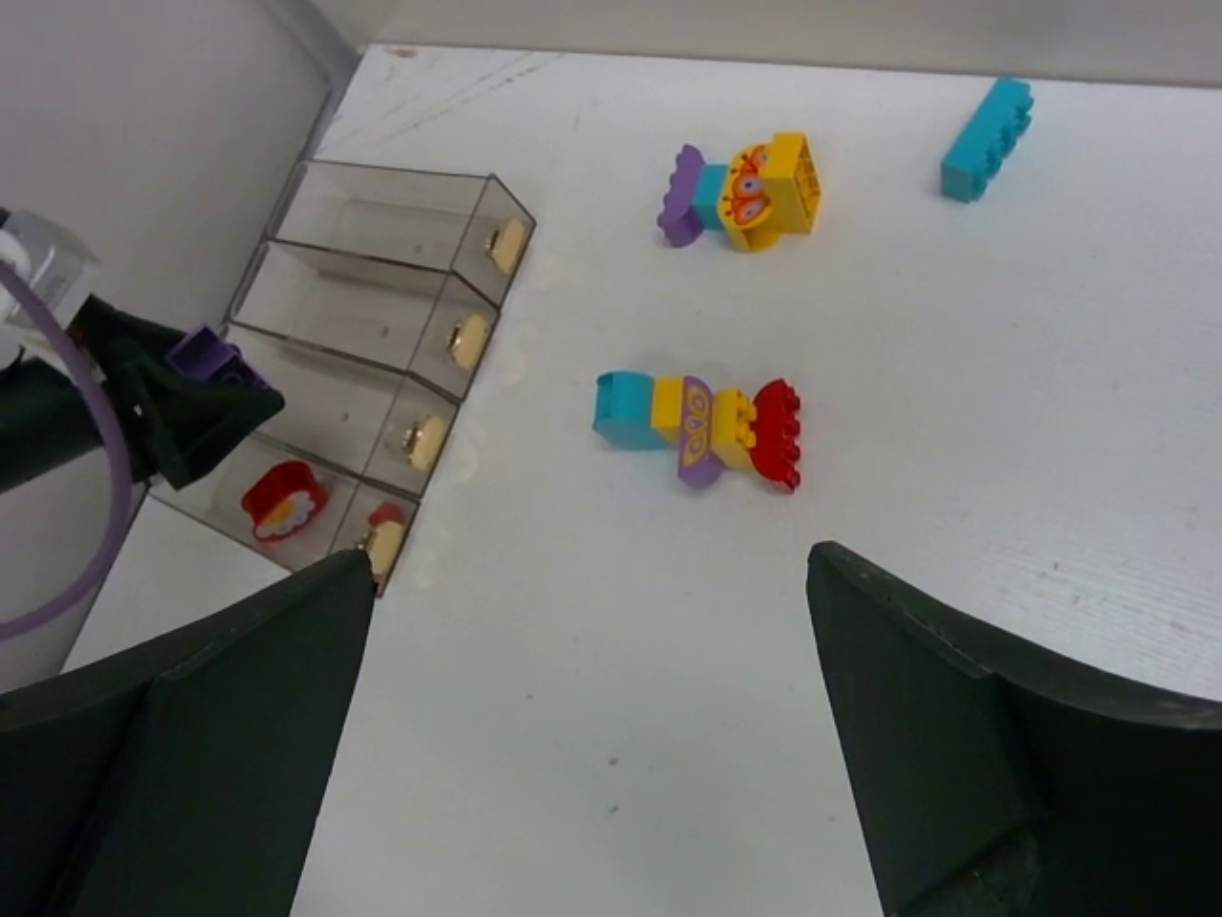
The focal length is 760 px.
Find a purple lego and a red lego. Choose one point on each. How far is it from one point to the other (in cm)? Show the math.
Purple lego: pixel (680, 224), depth ~ 51.1 cm
Red lego: pixel (774, 457), depth ~ 43.4 cm
Offset in the image plane ~ 16.5 cm
Depth offset = 51.1 - 43.4 = 7.7 cm
Total distance = sqrt(offset in the image plane**2 + depth offset**2) = sqrt(16.5**2 + 7.7**2) = 18.2 cm
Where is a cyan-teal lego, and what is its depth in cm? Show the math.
Position in the image: (999, 123)
Edge pixels: (965, 126), (1007, 153)
Span in pixels = sqrt((1007 - 965)**2 + (153 - 126)**2) = 50 px
Actual span ~ 2.9 cm
Depth = focal length * actual span / span in pixels = 760 * 2.9 / 50 = 44.1 cm
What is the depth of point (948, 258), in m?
0.457
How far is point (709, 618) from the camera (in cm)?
45.7
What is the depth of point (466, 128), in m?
0.663
